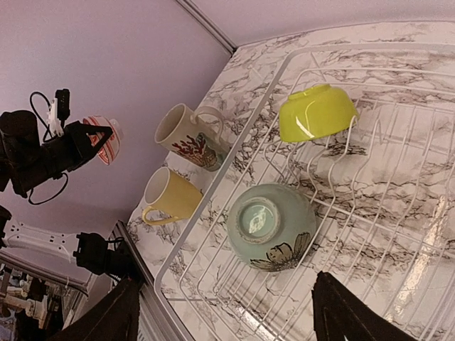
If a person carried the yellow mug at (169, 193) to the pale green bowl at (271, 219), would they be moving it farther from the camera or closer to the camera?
closer
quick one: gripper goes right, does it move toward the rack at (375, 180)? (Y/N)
Y
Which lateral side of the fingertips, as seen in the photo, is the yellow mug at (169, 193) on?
left
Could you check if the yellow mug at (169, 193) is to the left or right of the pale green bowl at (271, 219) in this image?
left
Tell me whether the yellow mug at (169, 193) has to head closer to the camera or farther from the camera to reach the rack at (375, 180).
closer
